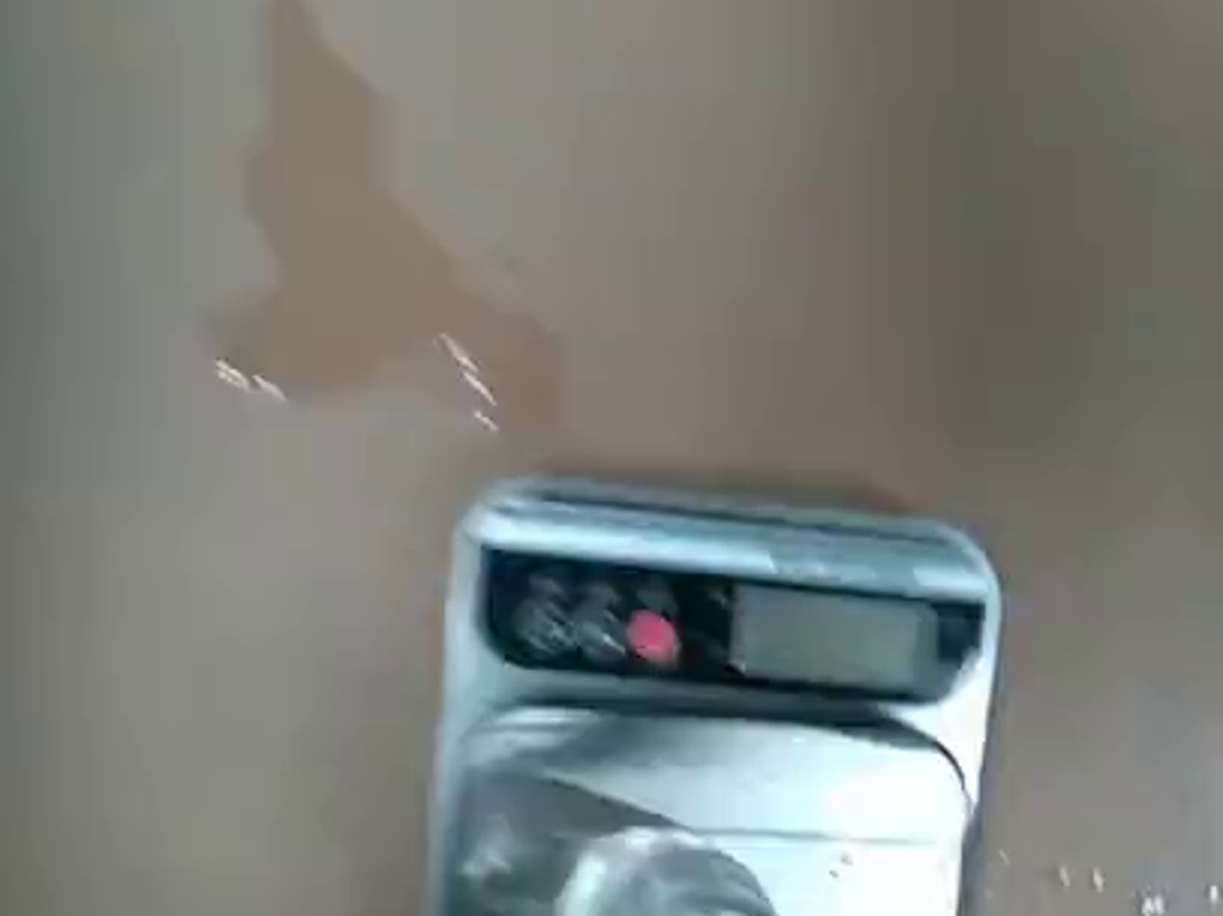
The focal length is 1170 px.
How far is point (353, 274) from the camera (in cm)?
32.1
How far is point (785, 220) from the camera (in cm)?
33.1
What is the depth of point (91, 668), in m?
0.32
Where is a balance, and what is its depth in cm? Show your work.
Position in the image: (719, 701)
Edges: (433, 843), (957, 887)
Apparent size = sqrt((957 - 433)^2 + (887 - 843)^2) = 526 px
Physical size ≈ 15.0 cm
Depth = focal length * physical size / apparent size = 1170 * 15.0 / 526 = 33.4 cm
